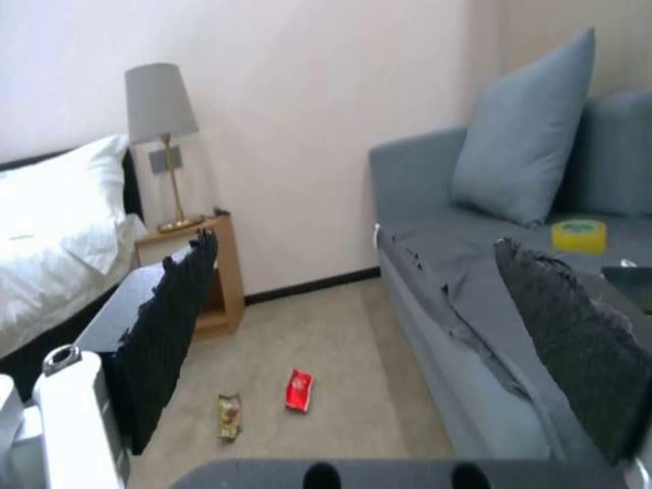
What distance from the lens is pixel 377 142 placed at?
1.86 meters

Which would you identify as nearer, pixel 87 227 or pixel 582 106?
pixel 582 106

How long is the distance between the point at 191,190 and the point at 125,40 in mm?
659

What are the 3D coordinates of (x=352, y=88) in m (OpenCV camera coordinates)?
(0.143, -0.644, 1.815)

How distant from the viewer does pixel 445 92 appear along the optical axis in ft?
5.99

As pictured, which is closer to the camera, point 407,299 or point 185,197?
point 407,299

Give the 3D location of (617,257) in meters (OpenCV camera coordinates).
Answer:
(0.692, 0.023, 0.783)

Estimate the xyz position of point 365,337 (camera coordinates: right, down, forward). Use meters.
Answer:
(0.166, 0.295, 1.410)

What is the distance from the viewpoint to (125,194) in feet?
5.92

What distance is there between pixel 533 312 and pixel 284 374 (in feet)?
4.12

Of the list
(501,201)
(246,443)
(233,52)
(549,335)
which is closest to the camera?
(549,335)

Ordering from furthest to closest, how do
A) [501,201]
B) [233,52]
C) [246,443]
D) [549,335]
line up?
[233,52] → [501,201] → [246,443] → [549,335]

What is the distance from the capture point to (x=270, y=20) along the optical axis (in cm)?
174.2

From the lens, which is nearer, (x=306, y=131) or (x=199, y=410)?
(x=199, y=410)

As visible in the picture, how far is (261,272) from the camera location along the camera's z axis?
1960 mm

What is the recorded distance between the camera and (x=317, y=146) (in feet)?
6.11

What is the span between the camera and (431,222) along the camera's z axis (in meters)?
1.41

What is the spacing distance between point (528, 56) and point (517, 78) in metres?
0.45

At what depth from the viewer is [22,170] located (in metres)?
1.74

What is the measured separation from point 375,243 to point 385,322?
0.28m

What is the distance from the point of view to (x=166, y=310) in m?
0.08

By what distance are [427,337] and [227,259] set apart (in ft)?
3.92

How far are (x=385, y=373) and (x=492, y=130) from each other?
2.788 feet
